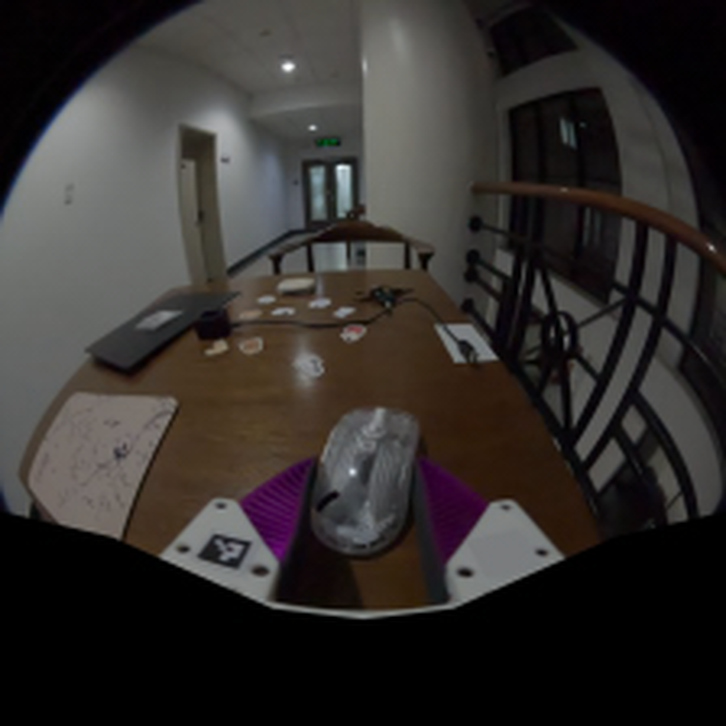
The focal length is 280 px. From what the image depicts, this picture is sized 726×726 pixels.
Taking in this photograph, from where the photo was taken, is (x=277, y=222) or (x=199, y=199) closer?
(x=199, y=199)

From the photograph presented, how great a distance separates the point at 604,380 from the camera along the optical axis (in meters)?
0.55

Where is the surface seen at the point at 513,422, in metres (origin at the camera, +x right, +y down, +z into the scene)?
(0.144, 0.059, 0.241)

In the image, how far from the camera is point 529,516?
157mm

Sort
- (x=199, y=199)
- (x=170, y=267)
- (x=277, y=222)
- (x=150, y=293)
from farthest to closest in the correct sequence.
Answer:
(x=277, y=222), (x=199, y=199), (x=170, y=267), (x=150, y=293)

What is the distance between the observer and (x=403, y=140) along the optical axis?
1154 mm

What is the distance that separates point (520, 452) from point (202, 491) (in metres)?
0.27

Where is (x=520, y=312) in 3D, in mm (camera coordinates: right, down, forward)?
(620, -195, 990)

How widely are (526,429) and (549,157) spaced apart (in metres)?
6.01

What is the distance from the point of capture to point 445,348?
35.9 centimetres

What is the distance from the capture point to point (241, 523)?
0.259 ft

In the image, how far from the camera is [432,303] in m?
0.50

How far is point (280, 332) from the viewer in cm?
40.5

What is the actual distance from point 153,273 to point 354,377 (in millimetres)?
2627

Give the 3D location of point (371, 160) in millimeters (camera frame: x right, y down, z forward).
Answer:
(46, -1216, 1394)

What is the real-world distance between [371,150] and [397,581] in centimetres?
186.2

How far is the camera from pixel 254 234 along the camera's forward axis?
446.5 centimetres

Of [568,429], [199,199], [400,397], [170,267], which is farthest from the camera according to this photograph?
[199,199]

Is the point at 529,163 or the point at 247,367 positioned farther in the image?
the point at 529,163

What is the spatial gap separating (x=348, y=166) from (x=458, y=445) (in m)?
7.33

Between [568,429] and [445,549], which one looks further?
[568,429]

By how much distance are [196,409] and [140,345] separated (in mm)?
234

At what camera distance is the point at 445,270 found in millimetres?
1480
